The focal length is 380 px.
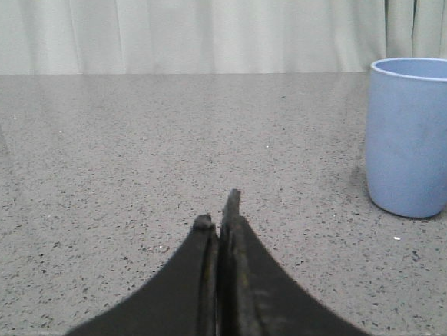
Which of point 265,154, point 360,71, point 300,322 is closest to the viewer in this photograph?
point 300,322

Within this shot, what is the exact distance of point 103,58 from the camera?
2.466ft

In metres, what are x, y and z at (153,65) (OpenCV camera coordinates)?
(-0.142, -0.206, 0.756)

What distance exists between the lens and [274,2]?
70.5cm

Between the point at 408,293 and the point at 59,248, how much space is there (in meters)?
0.217

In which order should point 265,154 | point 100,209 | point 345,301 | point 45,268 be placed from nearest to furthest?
1. point 345,301
2. point 45,268
3. point 100,209
4. point 265,154

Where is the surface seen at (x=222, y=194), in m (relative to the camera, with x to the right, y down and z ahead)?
(-0.001, 0.022, 0.317)

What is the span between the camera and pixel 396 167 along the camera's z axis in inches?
10.47

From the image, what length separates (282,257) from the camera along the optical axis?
0.243 meters

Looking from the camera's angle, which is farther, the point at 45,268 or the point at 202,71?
the point at 202,71

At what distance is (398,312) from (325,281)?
1.59 inches

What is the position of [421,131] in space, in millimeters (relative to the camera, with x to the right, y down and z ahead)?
(128, -24, 245)

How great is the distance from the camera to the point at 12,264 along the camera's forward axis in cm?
24.1

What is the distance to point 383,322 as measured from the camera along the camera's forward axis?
0.196 m

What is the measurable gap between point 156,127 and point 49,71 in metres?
0.423

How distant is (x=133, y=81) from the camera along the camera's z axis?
0.705 metres

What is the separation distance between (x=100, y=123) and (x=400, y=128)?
370 mm

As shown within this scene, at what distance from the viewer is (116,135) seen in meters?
0.447

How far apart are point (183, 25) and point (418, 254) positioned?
0.613 meters

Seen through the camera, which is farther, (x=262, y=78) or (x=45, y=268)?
(x=262, y=78)

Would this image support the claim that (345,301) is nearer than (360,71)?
Yes

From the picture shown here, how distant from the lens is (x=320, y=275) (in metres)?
0.227

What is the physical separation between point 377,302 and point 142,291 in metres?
0.174
